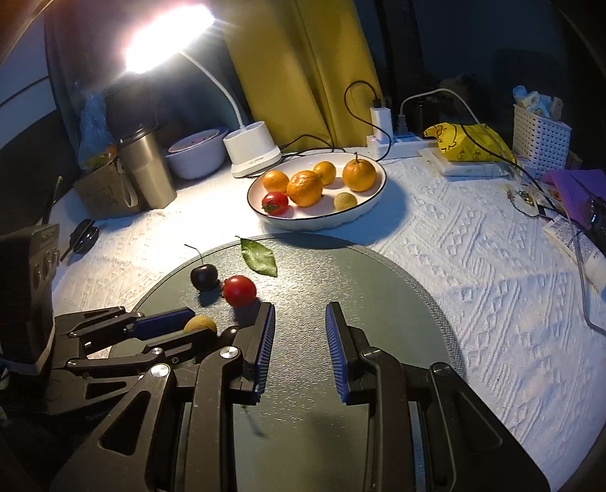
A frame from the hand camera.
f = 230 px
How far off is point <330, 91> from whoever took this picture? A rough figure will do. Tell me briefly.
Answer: That's 0.35 meters.
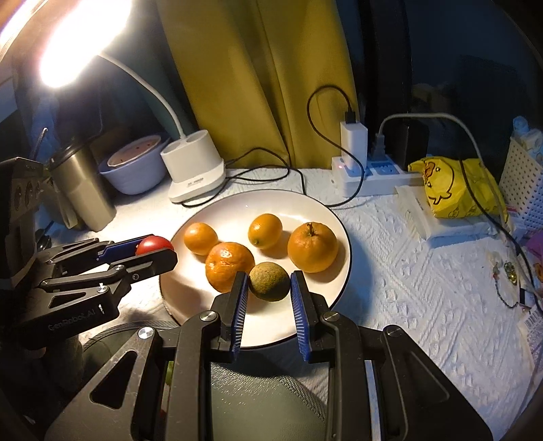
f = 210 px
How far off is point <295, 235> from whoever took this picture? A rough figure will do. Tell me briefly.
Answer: That's 0.17 meters.
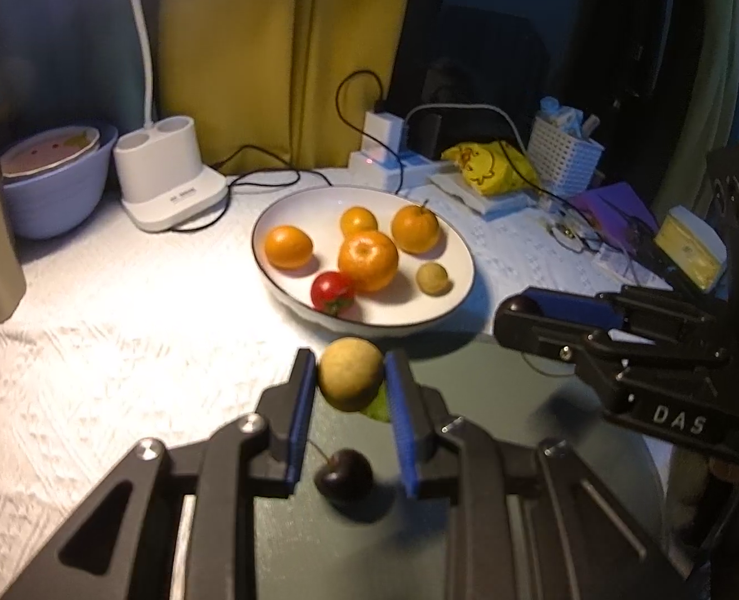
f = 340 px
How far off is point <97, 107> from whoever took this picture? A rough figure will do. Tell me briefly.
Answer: That's 0.22 meters.
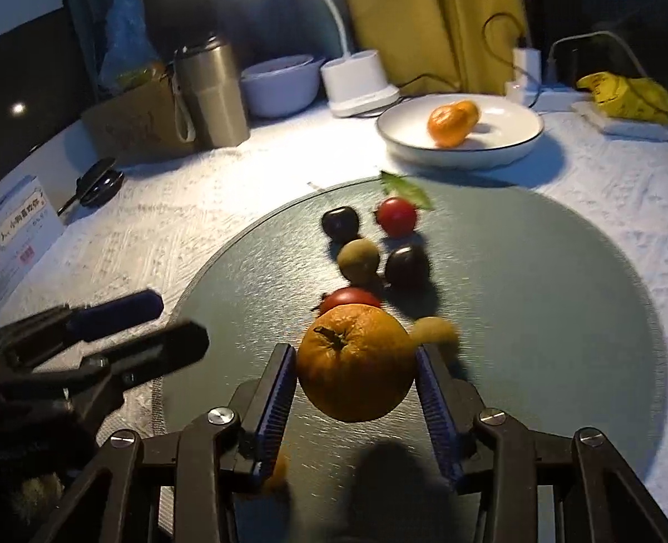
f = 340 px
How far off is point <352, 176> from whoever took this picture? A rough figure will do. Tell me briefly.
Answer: That's 0.32 meters.
